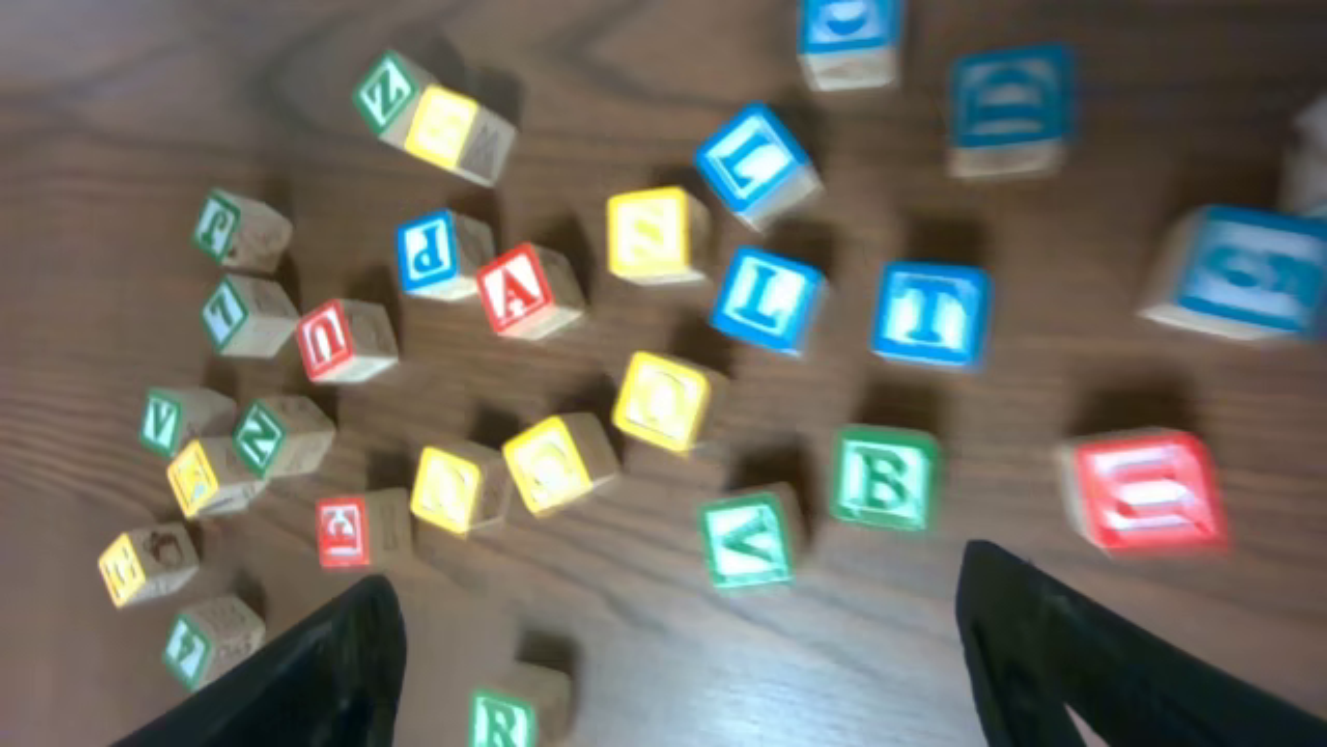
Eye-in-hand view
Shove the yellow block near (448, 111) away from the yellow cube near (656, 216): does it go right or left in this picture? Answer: left
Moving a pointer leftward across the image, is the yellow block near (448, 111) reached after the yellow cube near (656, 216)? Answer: yes
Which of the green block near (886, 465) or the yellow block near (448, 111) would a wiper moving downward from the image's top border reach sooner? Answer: the yellow block
